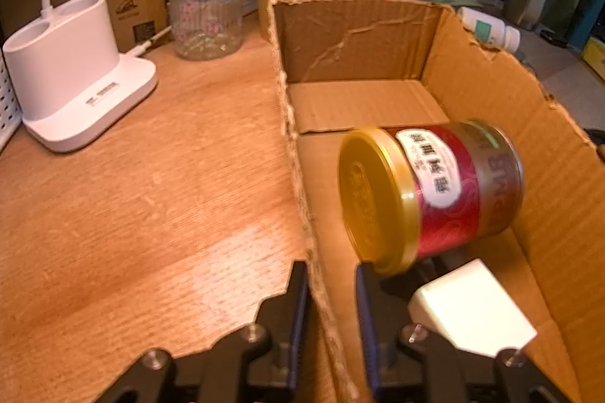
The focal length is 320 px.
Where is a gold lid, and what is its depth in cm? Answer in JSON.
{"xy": [379, 200], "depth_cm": 10.7}
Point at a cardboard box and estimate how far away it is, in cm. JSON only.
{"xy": [577, 259], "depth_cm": 11.3}
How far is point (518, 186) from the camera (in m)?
0.112
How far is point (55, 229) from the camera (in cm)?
12.4
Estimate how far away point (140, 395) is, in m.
0.052
